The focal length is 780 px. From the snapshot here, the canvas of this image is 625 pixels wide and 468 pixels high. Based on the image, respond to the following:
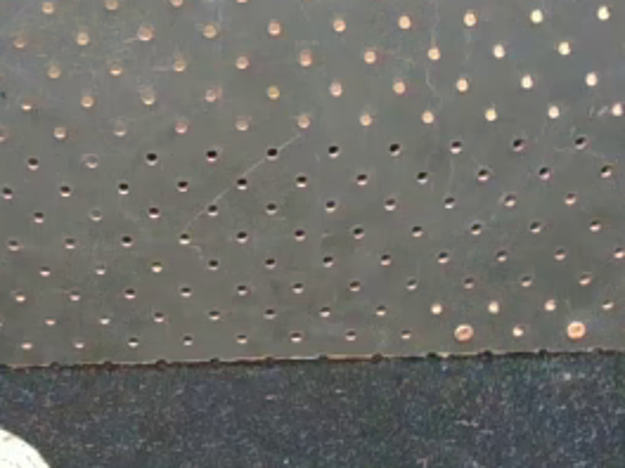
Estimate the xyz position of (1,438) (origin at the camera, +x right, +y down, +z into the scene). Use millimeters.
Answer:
(-103, 69, 242)

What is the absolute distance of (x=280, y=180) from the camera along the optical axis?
33.8cm

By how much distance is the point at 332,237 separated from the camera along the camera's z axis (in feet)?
1.152

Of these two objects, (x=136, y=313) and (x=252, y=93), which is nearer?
(x=252, y=93)

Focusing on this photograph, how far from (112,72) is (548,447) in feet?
0.761

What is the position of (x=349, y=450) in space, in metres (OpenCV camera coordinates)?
(0.014, 0.089, 0.324)

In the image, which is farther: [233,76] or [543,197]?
[543,197]

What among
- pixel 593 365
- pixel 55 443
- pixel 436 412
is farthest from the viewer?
pixel 593 365

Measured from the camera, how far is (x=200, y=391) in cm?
34.9

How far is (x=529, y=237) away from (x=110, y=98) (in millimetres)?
190

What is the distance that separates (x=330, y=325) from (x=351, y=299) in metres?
0.016

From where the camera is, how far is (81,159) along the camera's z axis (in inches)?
12.68

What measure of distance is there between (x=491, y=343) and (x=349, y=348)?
65mm

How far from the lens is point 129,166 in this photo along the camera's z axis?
326 mm

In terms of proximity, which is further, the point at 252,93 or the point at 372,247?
the point at 372,247

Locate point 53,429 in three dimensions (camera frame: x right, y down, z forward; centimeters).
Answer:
(-11.1, 8.5, 31.9)

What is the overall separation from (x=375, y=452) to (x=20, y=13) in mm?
228

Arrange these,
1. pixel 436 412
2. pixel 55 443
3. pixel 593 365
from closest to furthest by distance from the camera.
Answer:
pixel 55 443
pixel 436 412
pixel 593 365

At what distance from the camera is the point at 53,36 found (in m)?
0.301

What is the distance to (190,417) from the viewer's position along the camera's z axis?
334 mm

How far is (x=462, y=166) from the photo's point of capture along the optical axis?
0.347m

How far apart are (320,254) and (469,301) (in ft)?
0.237

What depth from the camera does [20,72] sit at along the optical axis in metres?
0.305
